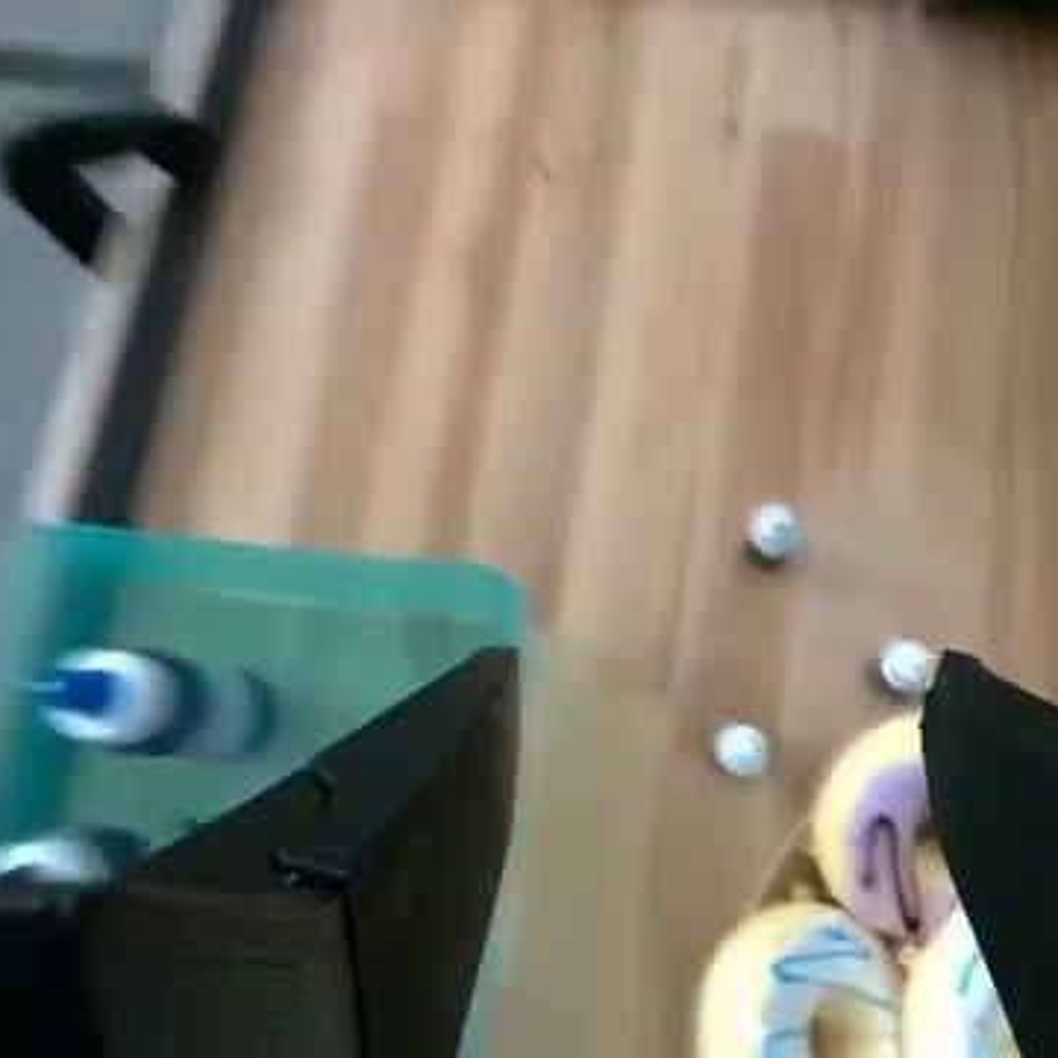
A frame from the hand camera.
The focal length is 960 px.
I need the width of the blue-capped bottle @ x=145, y=703.
a: 1.5 centimeters
b: 6.5 centimeters
c: 3.1 centimeters
c
depth from camera for the blue-capped bottle @ x=145, y=703
a: 57.3 centimeters
b: 28.6 centimeters
c: 114.7 centimeters
b
